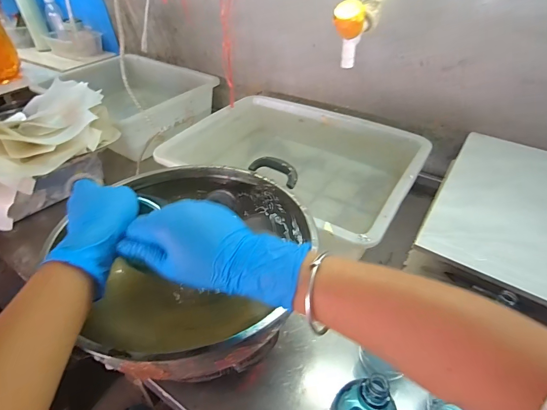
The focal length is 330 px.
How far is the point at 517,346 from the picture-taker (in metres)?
0.193

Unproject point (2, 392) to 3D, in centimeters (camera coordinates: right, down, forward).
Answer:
(-16.5, 11.4, 19.9)

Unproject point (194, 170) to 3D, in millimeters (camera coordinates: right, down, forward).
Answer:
(-131, -57, 547)

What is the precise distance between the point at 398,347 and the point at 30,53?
1.664 meters

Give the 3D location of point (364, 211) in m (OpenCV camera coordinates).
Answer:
(0.185, 0.013, 0.667)

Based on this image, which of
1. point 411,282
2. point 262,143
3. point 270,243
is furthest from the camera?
point 262,143

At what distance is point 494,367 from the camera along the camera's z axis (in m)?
0.197

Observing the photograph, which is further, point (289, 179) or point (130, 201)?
point (289, 179)

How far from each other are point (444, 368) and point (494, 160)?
0.570 m

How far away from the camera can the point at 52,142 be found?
2.187 feet

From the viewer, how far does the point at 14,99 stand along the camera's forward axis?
42.91 inches

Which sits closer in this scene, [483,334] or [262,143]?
[483,334]

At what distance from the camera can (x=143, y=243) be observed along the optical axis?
28.1 centimetres

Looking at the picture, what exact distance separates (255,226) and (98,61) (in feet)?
3.494

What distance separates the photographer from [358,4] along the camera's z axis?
0.441m

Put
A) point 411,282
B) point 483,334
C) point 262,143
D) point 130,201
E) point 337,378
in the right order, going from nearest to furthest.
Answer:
1. point 483,334
2. point 411,282
3. point 130,201
4. point 337,378
5. point 262,143

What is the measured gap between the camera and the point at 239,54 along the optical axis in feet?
3.107

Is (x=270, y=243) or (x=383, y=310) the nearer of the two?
(x=383, y=310)

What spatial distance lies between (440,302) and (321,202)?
20.76 inches

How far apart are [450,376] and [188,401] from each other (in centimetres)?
36.6

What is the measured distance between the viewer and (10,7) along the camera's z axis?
1.477 metres

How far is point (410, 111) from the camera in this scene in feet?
2.569

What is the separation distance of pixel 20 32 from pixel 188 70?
2.951 ft
